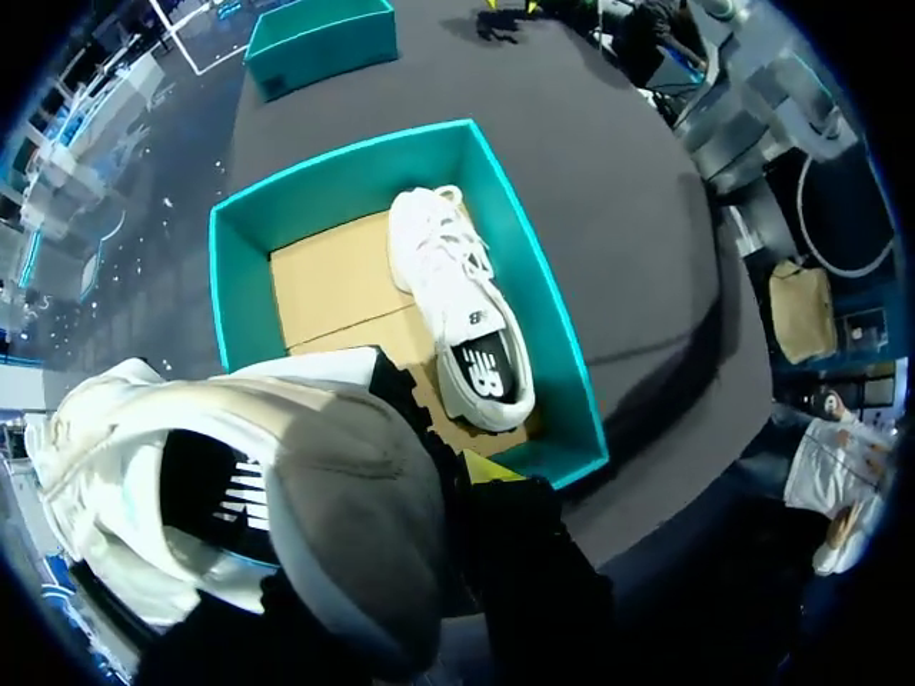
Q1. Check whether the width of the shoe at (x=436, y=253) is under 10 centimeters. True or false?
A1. True.

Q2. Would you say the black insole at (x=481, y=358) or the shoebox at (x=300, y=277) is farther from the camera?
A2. I think the shoebox.

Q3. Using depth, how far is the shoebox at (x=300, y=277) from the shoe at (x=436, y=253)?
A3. About 20 centimeters, straight-line.

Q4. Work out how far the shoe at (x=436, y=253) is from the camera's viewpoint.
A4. It's roughly 29 centimeters from the lens.

